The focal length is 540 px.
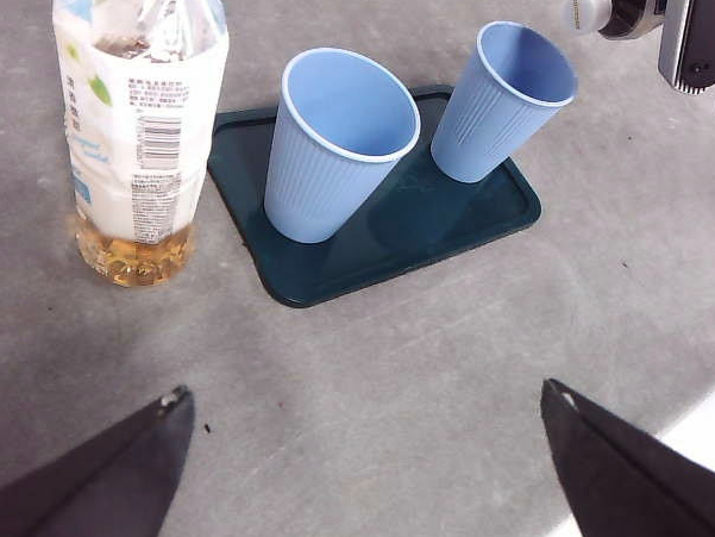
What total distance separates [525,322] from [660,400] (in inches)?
5.00

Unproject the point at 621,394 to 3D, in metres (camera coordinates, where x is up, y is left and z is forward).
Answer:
(-0.097, -0.204, 0.414)

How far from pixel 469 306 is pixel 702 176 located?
0.388 meters

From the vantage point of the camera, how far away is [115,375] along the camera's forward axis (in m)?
0.299

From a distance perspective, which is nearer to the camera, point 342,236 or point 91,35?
point 91,35

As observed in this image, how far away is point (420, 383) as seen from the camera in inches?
14.16

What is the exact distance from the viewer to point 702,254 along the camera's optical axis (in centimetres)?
53.6

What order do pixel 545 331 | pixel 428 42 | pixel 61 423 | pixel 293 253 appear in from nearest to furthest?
pixel 61 423
pixel 293 253
pixel 545 331
pixel 428 42

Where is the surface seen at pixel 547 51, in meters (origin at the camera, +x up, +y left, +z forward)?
(0.168, -0.148, 0.418)

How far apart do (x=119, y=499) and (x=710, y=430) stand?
18.65 inches

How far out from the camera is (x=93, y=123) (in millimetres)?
218

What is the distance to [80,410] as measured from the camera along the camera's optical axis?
0.935ft

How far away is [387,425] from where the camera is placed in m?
0.338

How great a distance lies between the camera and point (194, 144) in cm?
23.7

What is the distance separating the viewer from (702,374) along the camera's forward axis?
0.454m

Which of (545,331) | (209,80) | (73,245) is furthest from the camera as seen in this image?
(545,331)

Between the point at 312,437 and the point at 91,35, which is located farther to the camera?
the point at 312,437

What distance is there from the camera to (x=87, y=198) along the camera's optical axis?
10.51 inches

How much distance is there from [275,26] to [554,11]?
1.272 feet

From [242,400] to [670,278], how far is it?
1.346ft

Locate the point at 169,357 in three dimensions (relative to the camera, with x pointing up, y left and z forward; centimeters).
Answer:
(-5.1, 10.8, 31.3)

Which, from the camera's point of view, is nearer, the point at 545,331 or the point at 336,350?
the point at 336,350

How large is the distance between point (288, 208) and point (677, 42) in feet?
0.757
